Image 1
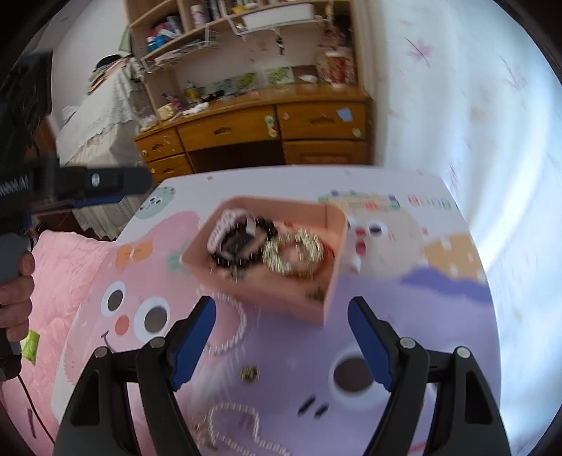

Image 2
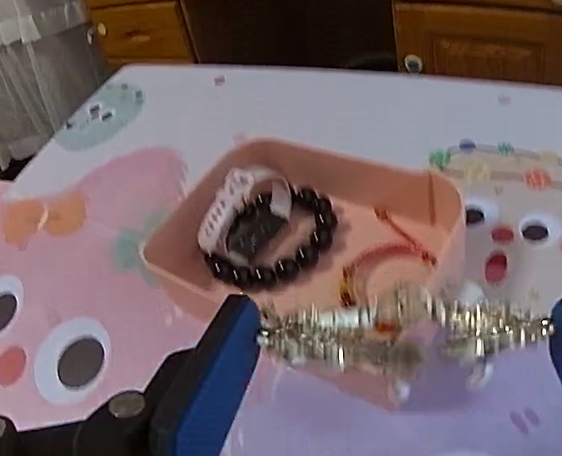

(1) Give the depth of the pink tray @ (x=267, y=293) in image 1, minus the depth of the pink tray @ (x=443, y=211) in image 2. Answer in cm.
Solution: -11.7 cm
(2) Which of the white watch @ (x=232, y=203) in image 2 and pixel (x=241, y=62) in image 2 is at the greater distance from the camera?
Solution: pixel (x=241, y=62) in image 2
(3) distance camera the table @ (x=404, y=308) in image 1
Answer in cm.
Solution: 19.5 cm
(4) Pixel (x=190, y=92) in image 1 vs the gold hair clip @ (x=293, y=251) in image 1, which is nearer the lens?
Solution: the gold hair clip @ (x=293, y=251) in image 1
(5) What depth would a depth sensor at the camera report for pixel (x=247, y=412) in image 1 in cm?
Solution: 15.4 cm
